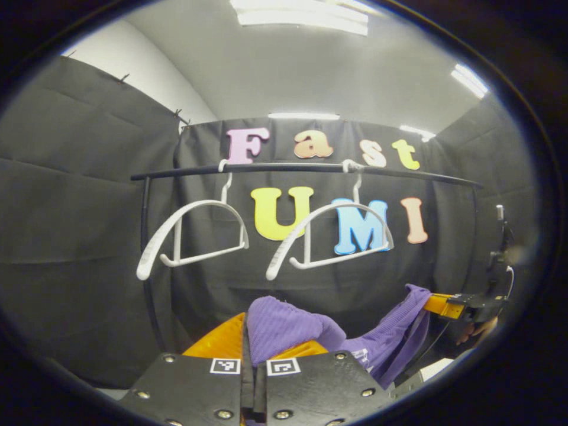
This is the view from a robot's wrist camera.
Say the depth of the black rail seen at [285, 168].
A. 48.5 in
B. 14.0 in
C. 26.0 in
B
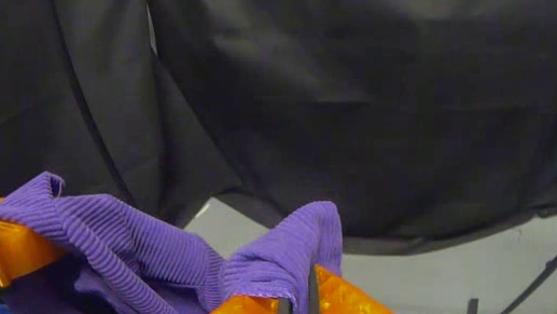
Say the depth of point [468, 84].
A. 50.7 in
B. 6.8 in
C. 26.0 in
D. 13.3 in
C
